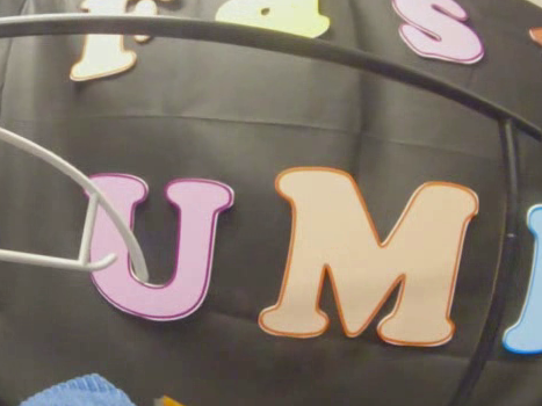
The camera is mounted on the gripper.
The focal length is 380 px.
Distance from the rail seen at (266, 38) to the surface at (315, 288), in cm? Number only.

45.6

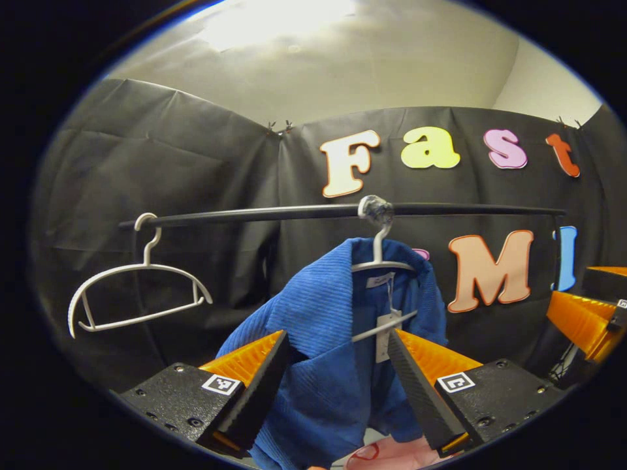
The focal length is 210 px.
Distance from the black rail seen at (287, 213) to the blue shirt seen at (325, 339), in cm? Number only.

15.9

